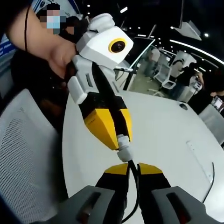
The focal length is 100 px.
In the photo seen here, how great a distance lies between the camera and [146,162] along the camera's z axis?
0.29 m

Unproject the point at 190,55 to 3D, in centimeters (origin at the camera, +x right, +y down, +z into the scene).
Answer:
(384.6, -307.0, 324.4)

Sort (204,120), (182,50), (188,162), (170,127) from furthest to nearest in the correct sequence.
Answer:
(182,50)
(204,120)
(170,127)
(188,162)

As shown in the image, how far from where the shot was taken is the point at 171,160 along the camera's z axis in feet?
1.00

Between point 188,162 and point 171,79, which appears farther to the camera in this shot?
point 171,79

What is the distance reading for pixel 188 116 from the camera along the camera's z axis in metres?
0.67

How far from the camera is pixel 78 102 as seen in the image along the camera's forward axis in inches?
3.94

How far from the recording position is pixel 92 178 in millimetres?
215

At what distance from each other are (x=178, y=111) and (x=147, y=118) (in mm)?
384

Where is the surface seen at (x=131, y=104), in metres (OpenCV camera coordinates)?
(0.108, -0.040, 0.535)

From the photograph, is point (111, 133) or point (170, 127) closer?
point (111, 133)

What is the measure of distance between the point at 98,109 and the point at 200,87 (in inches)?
153.20

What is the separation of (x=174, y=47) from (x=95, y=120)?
583.1cm

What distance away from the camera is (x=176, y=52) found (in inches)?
145.17

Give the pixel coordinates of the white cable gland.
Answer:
[123,147]

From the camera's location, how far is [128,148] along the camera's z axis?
0.10 metres

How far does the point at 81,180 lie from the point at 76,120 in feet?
0.70

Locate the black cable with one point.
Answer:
[136, 177]

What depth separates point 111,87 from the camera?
0.449ft
